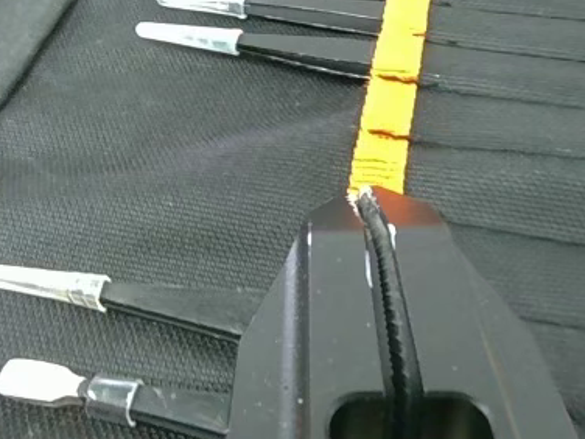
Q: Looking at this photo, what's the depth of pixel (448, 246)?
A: 8 cm
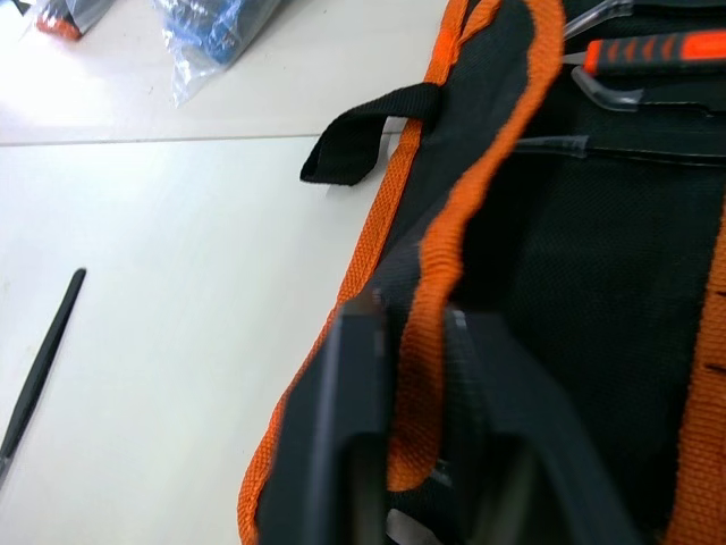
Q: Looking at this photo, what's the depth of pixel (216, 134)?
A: 25 cm
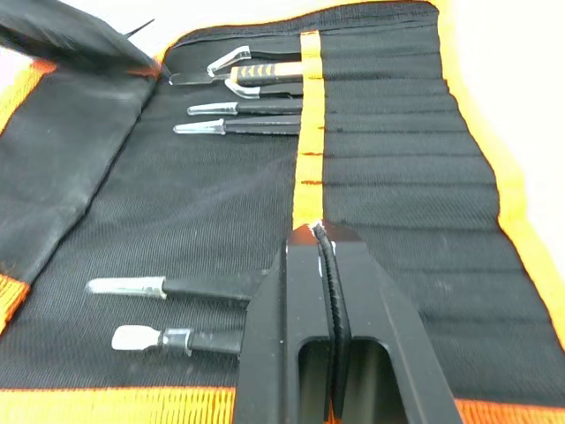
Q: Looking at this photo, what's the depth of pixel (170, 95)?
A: 18 cm
